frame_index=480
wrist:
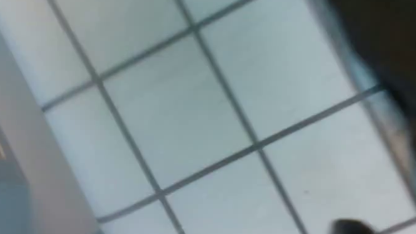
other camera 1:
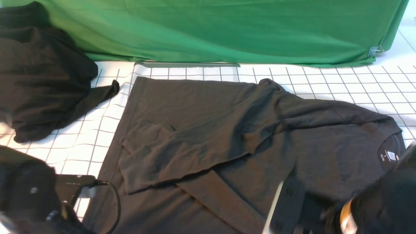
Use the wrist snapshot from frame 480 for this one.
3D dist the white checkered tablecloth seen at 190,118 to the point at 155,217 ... 4 cm
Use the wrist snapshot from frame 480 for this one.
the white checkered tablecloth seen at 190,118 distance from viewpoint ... 21 cm
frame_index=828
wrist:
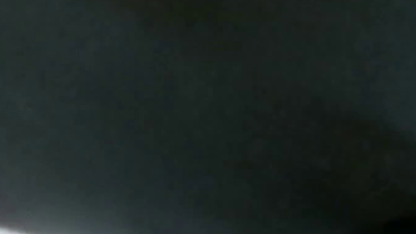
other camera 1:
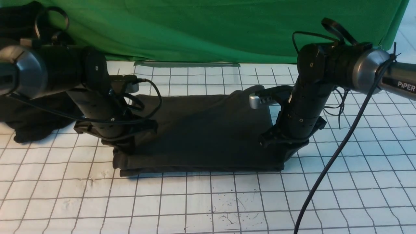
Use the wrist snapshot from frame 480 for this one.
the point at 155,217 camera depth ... 21 cm
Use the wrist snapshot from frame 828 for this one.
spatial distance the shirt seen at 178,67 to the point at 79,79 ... 2 cm
